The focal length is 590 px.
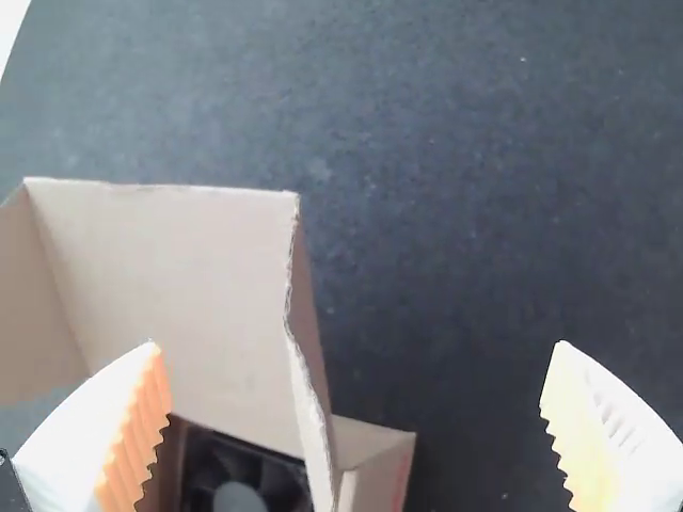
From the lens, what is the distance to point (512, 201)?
309mm

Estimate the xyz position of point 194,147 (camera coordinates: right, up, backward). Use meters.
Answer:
(-0.111, 0.087, -0.401)

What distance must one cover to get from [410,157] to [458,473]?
0.599 feet

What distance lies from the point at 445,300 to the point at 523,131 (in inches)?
4.12

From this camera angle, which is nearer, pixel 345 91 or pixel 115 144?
pixel 345 91

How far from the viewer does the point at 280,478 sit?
13.48 inches

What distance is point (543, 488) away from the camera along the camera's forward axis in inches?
11.18

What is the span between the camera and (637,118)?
11.10 inches

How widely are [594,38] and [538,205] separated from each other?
0.112 m

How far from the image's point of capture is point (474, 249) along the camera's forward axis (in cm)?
31.5

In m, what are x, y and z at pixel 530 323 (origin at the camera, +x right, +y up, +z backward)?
(0.096, -0.029, -0.298)

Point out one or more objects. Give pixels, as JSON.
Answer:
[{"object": "lid", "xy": [183, 289]}]

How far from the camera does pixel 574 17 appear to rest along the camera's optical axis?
0.987 feet

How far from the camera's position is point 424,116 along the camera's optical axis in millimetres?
334

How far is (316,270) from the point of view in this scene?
0.352 meters

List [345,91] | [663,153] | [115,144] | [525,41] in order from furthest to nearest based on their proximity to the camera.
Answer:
1. [115,144]
2. [345,91]
3. [525,41]
4. [663,153]

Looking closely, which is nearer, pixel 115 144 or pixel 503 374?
pixel 503 374

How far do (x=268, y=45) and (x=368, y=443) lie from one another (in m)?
0.274
